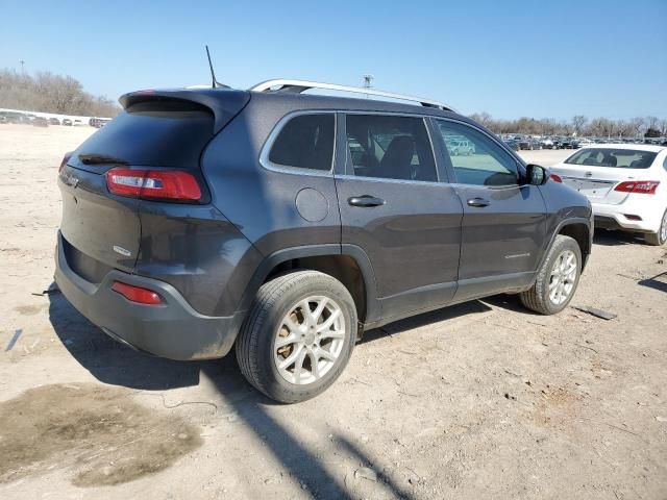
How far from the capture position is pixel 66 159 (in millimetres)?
3422

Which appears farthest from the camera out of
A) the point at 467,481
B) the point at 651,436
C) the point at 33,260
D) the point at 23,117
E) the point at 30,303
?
the point at 23,117

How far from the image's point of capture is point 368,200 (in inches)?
125

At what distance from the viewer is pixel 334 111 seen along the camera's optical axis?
126 inches

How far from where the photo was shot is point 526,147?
189ft

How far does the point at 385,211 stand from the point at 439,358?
1306 mm

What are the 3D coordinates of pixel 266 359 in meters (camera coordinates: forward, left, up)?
(2.87, 0.38, -0.61)

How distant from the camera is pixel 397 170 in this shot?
3471 millimetres

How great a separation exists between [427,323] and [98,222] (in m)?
2.85

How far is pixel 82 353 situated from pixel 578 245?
4610mm

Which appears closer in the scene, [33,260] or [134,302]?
[134,302]

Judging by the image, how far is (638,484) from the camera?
2.59 m

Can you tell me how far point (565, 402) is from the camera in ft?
10.9

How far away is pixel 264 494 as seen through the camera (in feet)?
7.72

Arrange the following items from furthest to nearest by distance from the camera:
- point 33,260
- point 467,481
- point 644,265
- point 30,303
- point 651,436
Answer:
point 644,265, point 33,260, point 30,303, point 651,436, point 467,481

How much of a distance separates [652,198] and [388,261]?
664 centimetres

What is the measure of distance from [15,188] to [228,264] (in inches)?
388

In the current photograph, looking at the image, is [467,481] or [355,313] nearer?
[467,481]

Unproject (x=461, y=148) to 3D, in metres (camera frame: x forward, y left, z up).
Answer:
(4.00, -1.00, 0.79)

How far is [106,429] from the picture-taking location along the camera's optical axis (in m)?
2.75

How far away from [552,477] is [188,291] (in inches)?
81.6

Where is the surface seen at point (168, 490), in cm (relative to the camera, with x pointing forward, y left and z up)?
(234, 76, -110)
